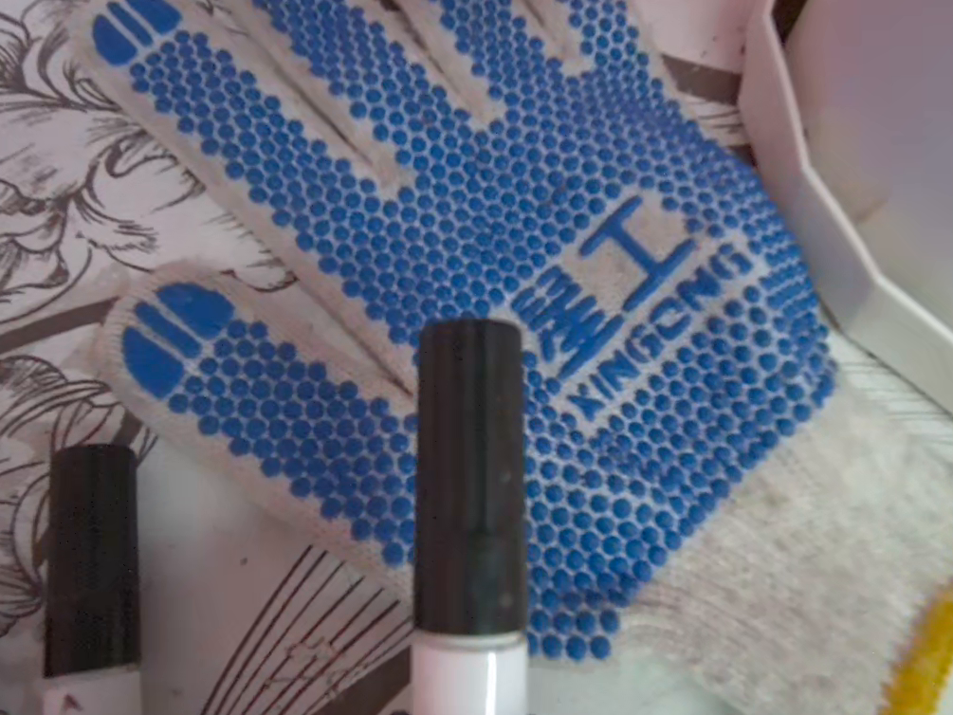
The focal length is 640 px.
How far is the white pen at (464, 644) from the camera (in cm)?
7.3
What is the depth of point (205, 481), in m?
0.120
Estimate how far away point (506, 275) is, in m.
0.135
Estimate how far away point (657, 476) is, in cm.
12.5
